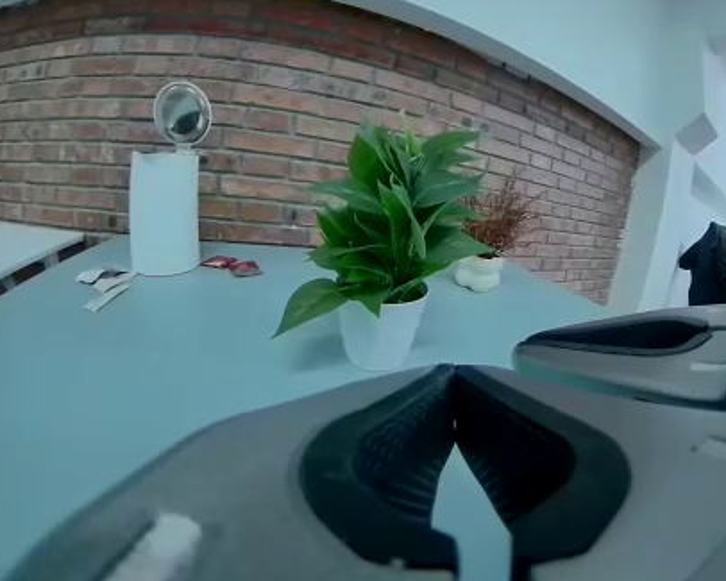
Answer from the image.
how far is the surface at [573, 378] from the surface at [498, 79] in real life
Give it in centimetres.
93.5
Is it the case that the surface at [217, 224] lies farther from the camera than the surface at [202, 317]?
yes
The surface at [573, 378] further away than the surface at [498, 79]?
no
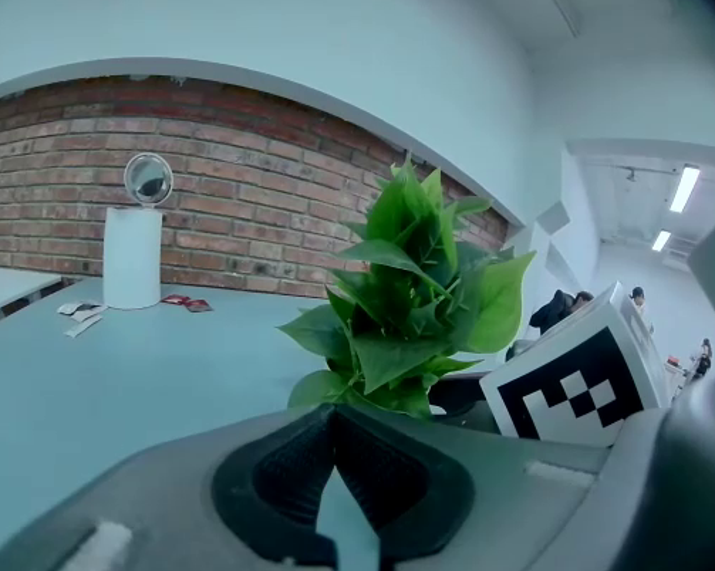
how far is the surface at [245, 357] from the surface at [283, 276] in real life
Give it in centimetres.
43.9
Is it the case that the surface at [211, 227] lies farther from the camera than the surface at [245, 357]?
yes
